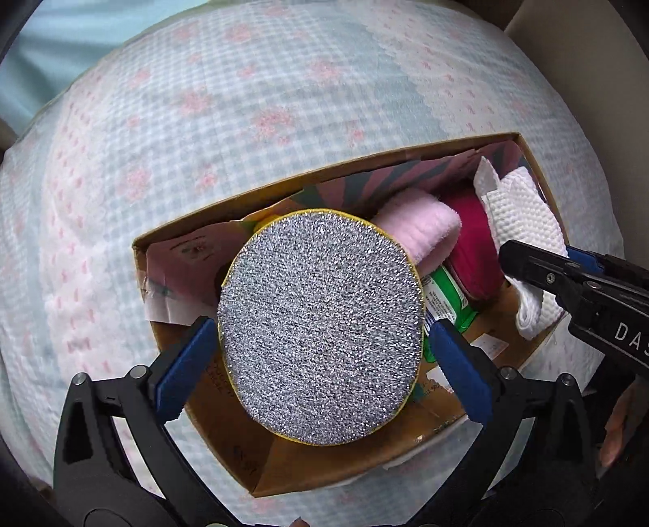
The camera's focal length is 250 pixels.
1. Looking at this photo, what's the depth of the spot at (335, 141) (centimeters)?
Around 24.3 centimeters
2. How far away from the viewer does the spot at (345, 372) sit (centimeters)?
Around 10.8 centimeters
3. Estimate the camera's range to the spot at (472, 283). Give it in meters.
Around 0.189 meters
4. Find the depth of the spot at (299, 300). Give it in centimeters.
Around 11.6 centimeters
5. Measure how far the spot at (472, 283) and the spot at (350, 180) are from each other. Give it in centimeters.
Around 14.1 centimeters
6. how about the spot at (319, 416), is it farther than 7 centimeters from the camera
Yes
